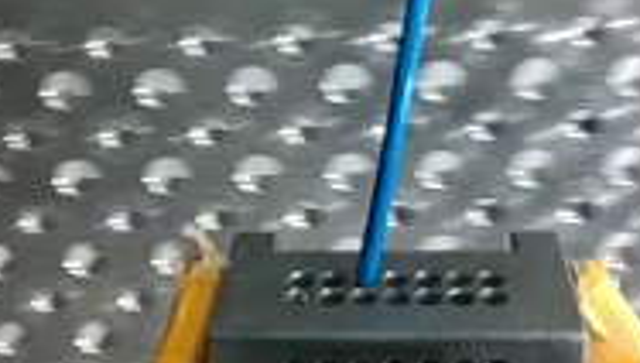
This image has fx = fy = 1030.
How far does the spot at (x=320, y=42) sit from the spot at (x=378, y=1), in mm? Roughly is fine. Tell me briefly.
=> approx 15 millimetres
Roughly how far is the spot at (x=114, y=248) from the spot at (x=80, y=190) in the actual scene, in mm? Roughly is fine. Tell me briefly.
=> Best guess: 15 millimetres.
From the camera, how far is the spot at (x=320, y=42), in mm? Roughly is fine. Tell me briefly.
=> Roughly 213 millimetres.
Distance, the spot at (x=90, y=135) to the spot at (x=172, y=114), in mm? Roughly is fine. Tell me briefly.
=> Roughly 19 millimetres in a straight line.
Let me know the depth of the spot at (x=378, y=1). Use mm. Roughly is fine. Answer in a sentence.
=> The spot at (x=378, y=1) sits about 208 millimetres away.
